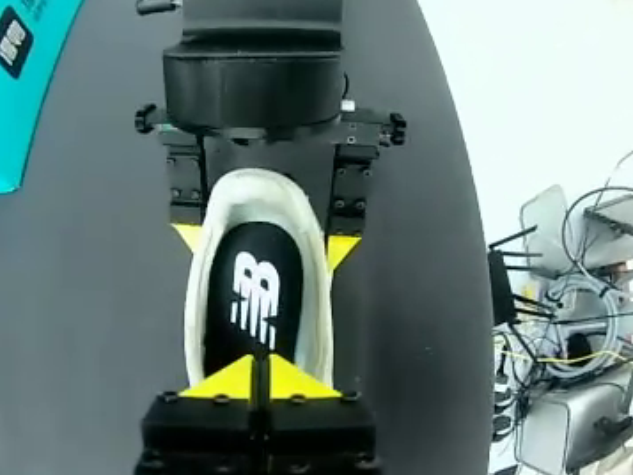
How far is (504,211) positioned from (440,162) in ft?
3.29

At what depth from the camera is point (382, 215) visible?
290 millimetres

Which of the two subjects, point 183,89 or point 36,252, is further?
point 36,252

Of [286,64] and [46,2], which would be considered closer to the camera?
[286,64]

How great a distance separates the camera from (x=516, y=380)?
88.0cm

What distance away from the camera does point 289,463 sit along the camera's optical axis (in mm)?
74

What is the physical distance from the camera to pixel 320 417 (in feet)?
0.28

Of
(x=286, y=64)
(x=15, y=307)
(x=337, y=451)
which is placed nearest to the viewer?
(x=337, y=451)

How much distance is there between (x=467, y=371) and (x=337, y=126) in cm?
21.5

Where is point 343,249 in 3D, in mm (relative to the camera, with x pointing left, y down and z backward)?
(-16, 7, -223)

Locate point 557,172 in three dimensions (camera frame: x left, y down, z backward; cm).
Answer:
(-95.3, -23.4, -122.3)

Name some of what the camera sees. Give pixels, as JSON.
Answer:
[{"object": "insole", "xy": [252, 296]}]

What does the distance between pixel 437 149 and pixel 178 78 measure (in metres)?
0.25

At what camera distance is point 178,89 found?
4.39 inches

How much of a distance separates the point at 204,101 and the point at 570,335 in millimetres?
1139

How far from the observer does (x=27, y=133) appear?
269 mm

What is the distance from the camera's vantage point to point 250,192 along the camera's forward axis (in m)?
0.17

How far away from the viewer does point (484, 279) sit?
0.29 m
